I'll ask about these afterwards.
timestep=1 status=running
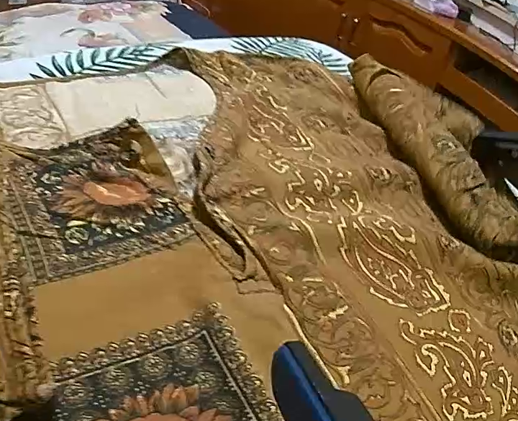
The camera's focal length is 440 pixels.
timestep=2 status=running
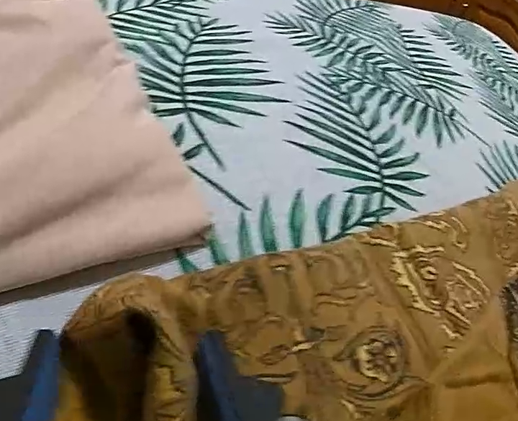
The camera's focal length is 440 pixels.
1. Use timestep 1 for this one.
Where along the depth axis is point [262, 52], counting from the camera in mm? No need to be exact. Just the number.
433
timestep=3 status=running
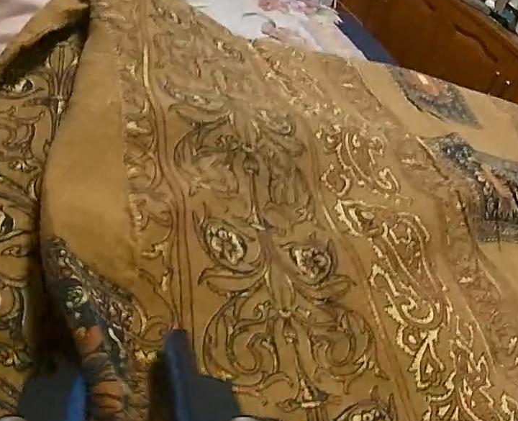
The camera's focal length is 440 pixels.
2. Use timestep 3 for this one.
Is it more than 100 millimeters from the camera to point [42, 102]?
Yep
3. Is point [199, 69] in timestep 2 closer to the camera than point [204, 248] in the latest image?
Nope
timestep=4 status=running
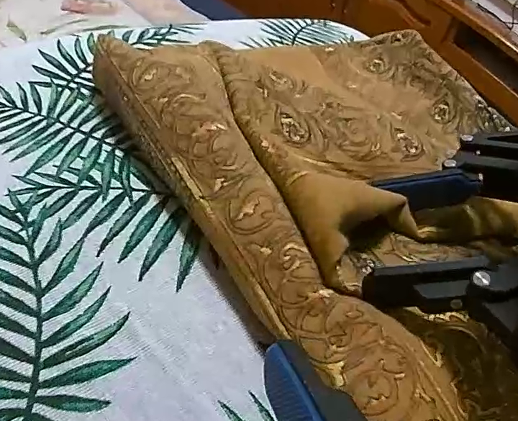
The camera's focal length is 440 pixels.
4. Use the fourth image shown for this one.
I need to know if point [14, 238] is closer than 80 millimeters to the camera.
Nope
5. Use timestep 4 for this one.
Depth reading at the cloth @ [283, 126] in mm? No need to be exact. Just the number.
227
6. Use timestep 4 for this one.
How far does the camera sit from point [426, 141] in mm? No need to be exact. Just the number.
285
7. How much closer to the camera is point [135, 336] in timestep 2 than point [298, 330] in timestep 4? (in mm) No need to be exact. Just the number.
46
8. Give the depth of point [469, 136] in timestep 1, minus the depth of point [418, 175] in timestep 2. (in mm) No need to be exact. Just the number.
113
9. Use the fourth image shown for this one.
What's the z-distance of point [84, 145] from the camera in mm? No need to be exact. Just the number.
200
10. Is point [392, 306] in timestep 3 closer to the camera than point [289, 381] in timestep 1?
Nope
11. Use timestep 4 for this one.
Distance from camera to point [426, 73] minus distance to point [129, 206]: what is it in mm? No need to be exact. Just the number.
148
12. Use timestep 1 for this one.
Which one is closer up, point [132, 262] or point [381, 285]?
point [132, 262]
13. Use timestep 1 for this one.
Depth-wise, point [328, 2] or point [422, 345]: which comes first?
point [422, 345]
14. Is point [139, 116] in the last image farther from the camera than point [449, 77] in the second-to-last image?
Nope
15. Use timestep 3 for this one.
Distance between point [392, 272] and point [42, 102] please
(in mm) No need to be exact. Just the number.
167
